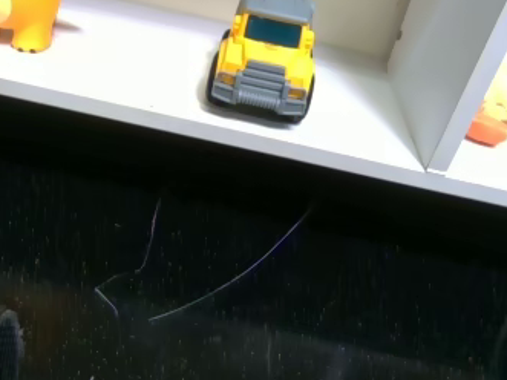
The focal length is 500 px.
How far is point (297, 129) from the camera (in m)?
0.299
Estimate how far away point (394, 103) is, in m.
0.361
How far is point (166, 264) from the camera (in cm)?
31.9
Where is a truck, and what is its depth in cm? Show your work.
Pixel: (261, 74)
Endpoints: (224, 35), (313, 55)
Span in the image = sqrt((313 - 224)**2 + (55 - 35)**2) = 91 px
Actual span ~ 5.2 cm
Distance = focal length * actual span / span in the image = 500 * 5.2 / 91 = 28.6 cm
